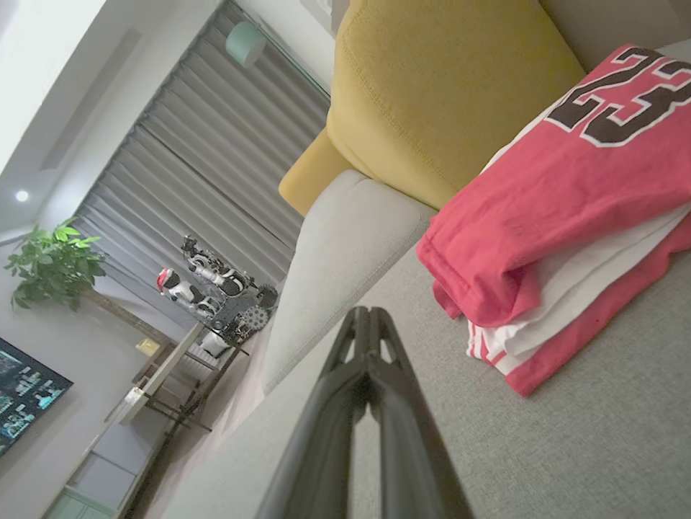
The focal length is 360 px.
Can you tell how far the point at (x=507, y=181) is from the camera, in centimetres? 26.1
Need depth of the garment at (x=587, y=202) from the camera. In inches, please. 8.0
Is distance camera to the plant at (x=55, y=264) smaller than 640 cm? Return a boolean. True
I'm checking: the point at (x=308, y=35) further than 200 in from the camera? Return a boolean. False
